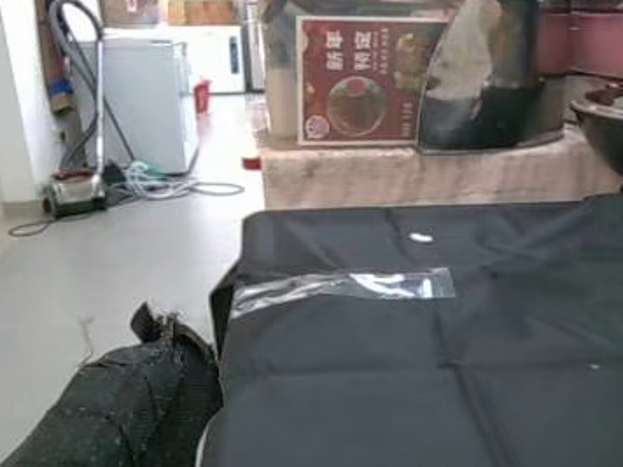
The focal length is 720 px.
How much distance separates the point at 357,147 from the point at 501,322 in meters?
0.574

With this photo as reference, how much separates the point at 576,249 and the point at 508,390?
0.804 feet

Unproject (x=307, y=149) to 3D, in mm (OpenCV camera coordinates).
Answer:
(-4, -113, 986)

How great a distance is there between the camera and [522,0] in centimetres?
97.1

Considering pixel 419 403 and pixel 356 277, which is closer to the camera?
pixel 419 403

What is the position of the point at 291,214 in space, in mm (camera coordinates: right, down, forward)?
(-18, -18, 698)

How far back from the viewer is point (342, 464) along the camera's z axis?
0.312 metres

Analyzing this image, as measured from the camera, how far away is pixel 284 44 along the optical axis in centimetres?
97.5

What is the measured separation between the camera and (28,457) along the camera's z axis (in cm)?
7.1

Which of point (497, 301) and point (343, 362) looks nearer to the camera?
point (343, 362)

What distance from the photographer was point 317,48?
0.953 m

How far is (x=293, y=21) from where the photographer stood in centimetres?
96.1

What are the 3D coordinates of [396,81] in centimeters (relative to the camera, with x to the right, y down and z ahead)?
(11.5, -20.3, 96.0)

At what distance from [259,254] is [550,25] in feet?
2.105

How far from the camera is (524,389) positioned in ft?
1.189

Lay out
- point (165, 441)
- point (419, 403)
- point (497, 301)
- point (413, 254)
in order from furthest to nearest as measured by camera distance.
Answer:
point (413, 254) > point (497, 301) > point (419, 403) > point (165, 441)

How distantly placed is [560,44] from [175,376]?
1.032 m

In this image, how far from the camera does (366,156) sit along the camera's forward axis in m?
0.960

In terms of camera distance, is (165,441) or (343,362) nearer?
(165,441)

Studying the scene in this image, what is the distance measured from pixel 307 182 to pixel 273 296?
19.30 inches

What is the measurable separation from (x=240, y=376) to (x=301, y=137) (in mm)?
632

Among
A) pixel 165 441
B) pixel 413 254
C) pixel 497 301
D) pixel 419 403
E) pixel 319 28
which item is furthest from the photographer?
pixel 319 28

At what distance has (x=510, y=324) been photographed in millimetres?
436
